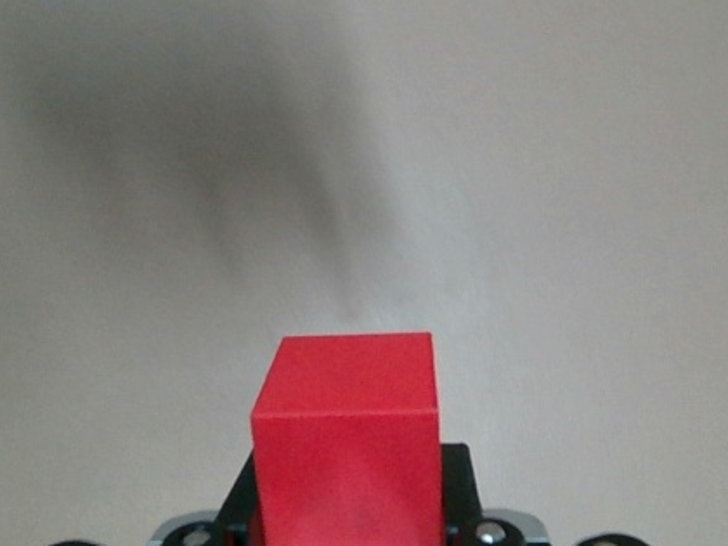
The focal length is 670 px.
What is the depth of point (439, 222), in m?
0.292
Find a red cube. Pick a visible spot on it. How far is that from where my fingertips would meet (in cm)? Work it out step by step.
Where the fingertips would meet: pixel (360, 479), depth ≈ 16.4 cm
Red cube: pixel (344, 418), depth ≈ 12.8 cm
Forward = object depth - fingertip depth = 12.8 - 16.4 = -3.6 cm
Right of the fingertips ≈ -0.1 cm
Down from the fingertips ≈ -2.5 cm
Straight-line distance = sqrt(forward^2 + right^2 + down^2) = sqrt((-3.6)^2 + (-0.1)^2 + (-2.5)^2) = 4.4 cm
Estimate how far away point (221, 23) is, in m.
0.272
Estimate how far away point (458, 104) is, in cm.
28.9
